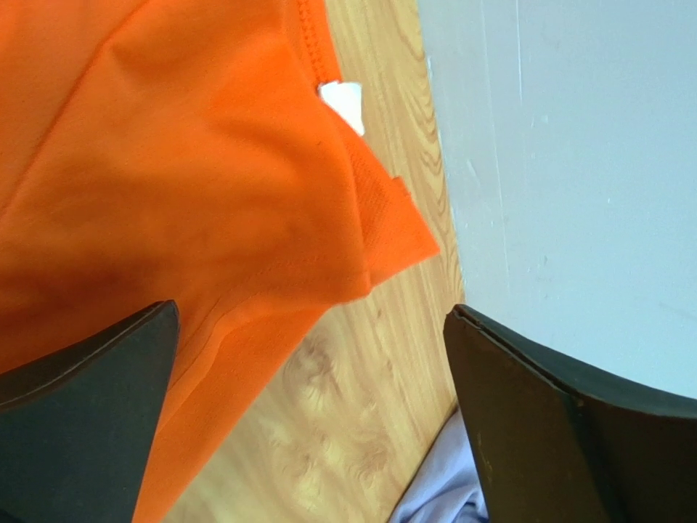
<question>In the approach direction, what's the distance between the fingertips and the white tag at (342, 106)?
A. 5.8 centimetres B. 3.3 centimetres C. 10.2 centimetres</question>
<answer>C</answer>
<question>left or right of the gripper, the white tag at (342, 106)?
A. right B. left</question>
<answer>A</answer>
